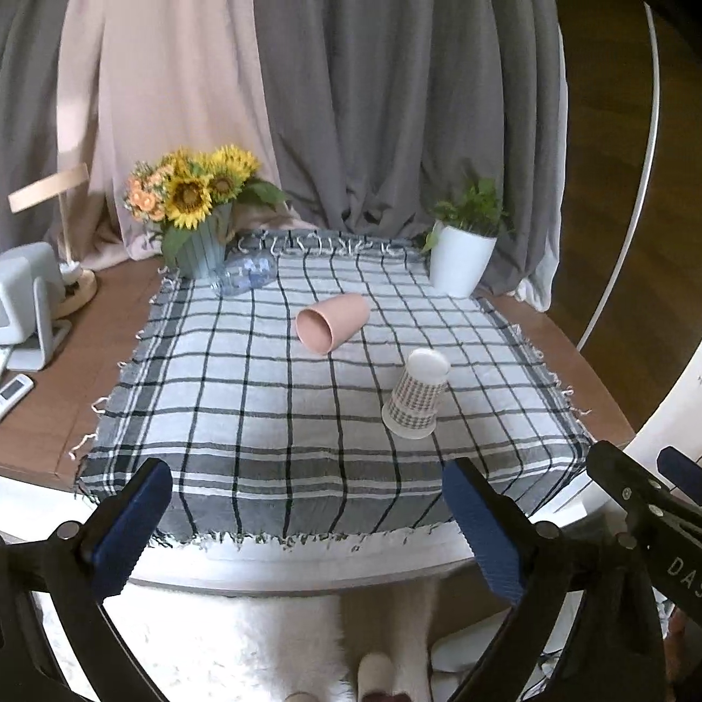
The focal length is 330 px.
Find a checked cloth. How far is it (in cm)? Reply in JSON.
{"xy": [273, 437], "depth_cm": 38.1}
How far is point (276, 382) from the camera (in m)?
0.451
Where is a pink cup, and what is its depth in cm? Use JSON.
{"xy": [324, 325], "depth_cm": 48.9}
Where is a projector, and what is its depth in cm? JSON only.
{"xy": [27, 298], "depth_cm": 37.0}
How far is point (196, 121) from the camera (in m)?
0.546
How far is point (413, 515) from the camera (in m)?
0.396
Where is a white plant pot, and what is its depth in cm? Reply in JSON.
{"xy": [459, 254], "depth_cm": 60.7}
